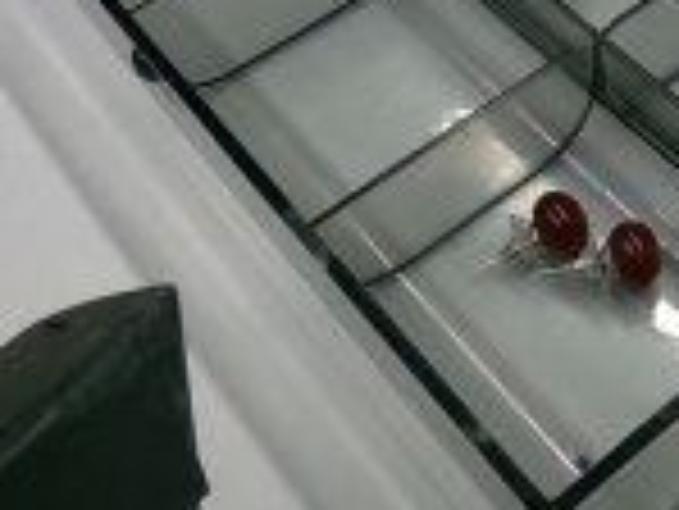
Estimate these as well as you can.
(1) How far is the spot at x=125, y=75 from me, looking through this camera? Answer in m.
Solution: about 0.214 meters
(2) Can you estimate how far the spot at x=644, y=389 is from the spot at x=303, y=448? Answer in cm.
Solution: about 5.5 centimeters
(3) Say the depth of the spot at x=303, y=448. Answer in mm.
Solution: about 162 millimeters
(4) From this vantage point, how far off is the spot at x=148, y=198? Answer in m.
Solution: about 0.196 meters
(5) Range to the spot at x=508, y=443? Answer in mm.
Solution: about 153 millimeters
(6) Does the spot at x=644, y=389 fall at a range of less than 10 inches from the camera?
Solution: yep
